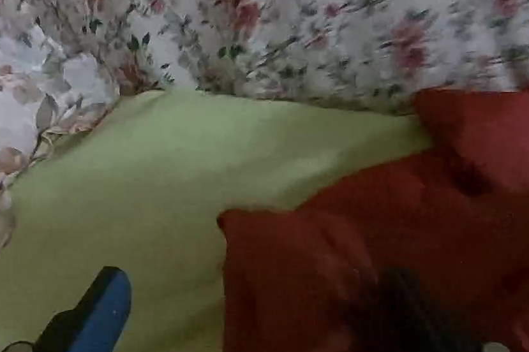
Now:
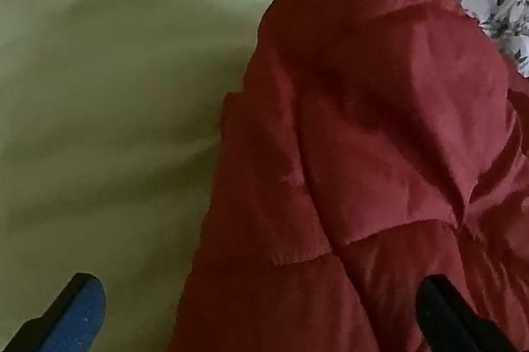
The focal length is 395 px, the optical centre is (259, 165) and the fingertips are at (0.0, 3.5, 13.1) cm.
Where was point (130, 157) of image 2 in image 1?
[168, 306]
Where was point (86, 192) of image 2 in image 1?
[134, 343]
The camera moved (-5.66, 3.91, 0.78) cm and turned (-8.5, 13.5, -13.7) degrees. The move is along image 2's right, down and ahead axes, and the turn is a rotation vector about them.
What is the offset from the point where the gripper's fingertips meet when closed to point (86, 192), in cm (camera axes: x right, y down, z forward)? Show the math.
Same point in image 1: (134, 343)
Lens distortion: too large to triangulate
Depth by eye ≈ 20.5 cm
Right of the camera ≈ -9.7 cm
Down from the camera ≈ 1.5 cm
Offset = (right, down, depth) - fingertips = (-9.7, 1.5, 20.5) - (0.0, 3.5, 13.1) = (-9.7, -2.0, 7.4) cm
Between the fingers? no
